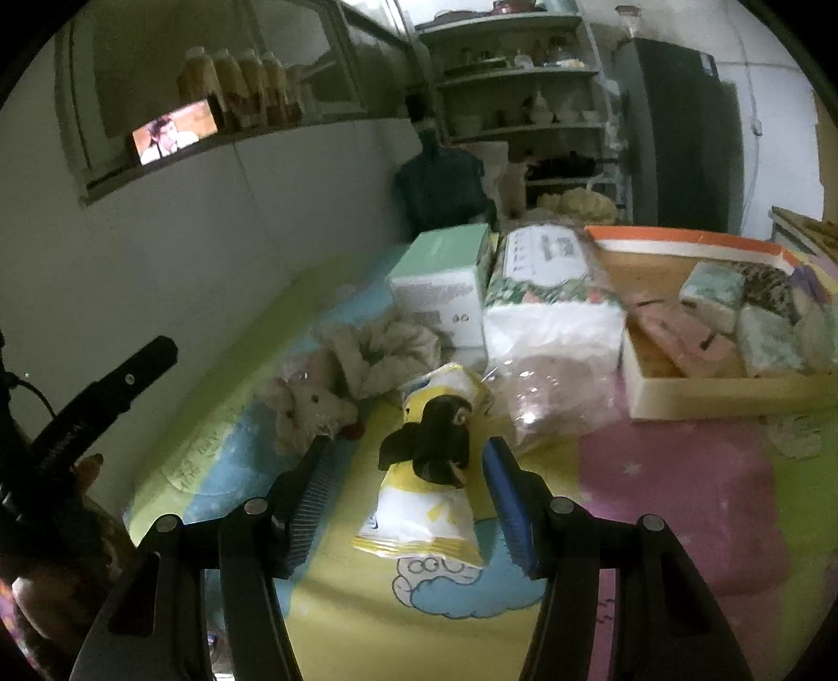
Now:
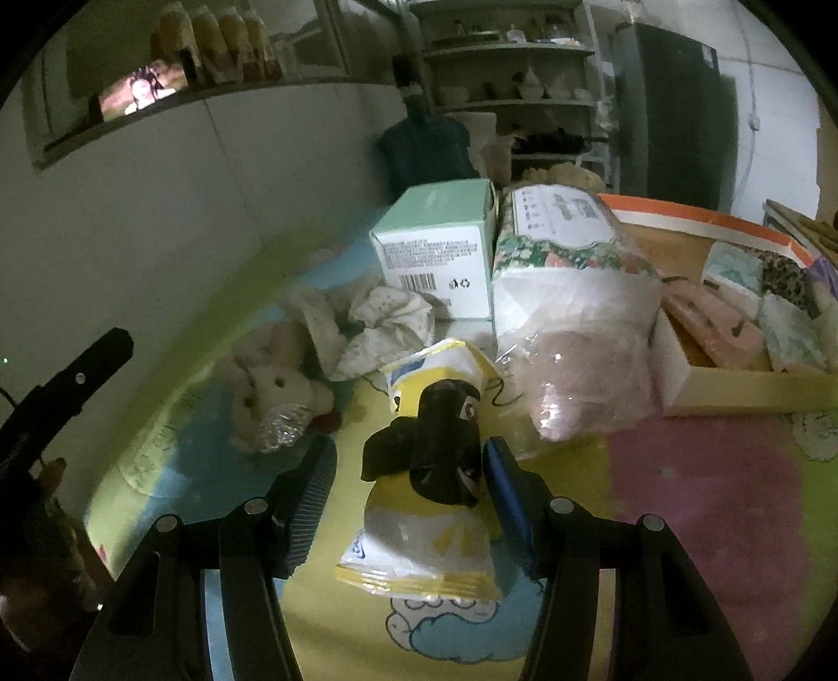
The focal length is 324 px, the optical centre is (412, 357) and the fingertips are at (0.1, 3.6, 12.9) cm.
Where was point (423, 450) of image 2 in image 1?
[423, 446]
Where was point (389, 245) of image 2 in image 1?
[402, 288]
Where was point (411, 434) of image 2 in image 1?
[415, 435]
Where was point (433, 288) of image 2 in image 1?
[439, 322]
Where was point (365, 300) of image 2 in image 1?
[384, 334]
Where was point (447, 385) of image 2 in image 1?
[445, 399]
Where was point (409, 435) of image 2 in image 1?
[413, 436]
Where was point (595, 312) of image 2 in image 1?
[566, 338]
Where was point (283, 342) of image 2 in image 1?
[317, 366]
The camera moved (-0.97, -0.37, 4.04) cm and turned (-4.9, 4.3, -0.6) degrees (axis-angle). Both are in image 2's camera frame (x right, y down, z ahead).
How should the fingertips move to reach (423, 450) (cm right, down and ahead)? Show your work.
In image 1: (423, 446)
Lens distortion: small
With the camera's turn undone = (423, 446) rotated by (4.9, -4.3, 0.6) degrees = (398, 417)
Parallax in y = 417 - 450 = -33 px
Pixels from centre = 417 - 357 = 60 px
Depth = (focal length × move down - pixels from centre × move ahead) / parallax = (324 × (-0.37) - 60 × 4.04) / (-33) = (-119.88 - 242.4) / (-33) = -362.28 / (-33) = 11.0 cm
Right of the camera = (x - centre x) × depth / focal length = (423 - 412) × 11.0 / 324 = 0.4 cm
Down from the camera = (y - centre y) × depth / focal length = (450 - 357) × 11.0 / 324 = 3.2 cm
Offset = (right, down, depth) - fingertips = (0.4, 3.2, 11.0) - (0.1, 3.6, 12.9) = (0.3, -0.4, -1.9) cm
Would closing now pinch that exact spot? yes
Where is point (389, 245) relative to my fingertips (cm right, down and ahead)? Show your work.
In image 1: (402, 288)
Lens distortion: too large to triangulate
Depth ≈ 17.0 cm
Right of the camera ≈ -1.2 cm
Down from the camera ≈ -6.2 cm
Offset = (right, down, depth) - fingertips = (-1.2, -6.2, 17.0) - (0.1, 3.6, 12.9) = (-1.3, -9.8, 4.1) cm
Would closing now pinch that exact spot? no
